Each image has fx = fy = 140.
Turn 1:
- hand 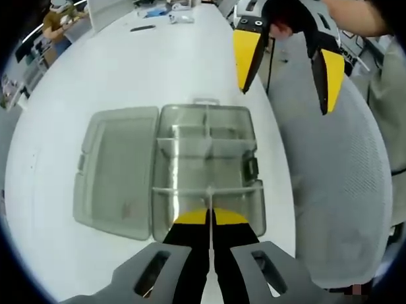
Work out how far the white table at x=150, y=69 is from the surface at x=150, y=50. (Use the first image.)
Best guess: 0.104m.
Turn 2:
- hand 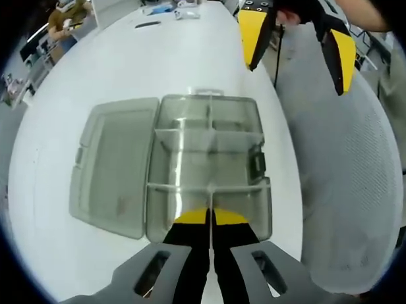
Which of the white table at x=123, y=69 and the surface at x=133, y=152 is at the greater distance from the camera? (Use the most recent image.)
The more distant is the white table at x=123, y=69.
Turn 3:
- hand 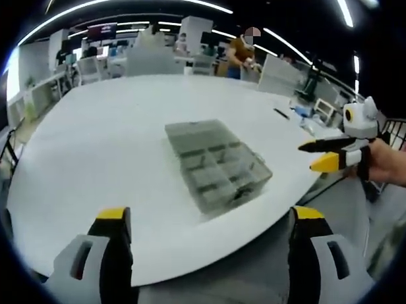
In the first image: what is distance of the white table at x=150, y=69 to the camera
0.265m.
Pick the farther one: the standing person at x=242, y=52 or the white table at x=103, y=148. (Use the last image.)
I think the standing person.
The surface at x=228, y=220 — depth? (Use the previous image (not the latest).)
Maybe 0.085m.
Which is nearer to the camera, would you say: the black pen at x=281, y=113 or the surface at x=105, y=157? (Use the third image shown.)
That's the surface at x=105, y=157.
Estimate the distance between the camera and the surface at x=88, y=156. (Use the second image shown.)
Around 0.149m.
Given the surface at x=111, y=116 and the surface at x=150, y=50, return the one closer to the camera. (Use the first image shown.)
The surface at x=111, y=116.
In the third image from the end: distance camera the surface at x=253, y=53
The surface at x=253, y=53 sits about 0.069m away.
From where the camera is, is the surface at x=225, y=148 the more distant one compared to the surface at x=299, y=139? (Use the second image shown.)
no
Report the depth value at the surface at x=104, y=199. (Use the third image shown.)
The camera is 0.206m from the surface at x=104, y=199.
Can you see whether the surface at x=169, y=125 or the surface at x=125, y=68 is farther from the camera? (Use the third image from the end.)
The more distant is the surface at x=125, y=68.
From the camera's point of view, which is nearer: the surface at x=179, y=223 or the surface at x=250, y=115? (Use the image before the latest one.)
That would be the surface at x=179, y=223.
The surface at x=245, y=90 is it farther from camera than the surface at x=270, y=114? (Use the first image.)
no
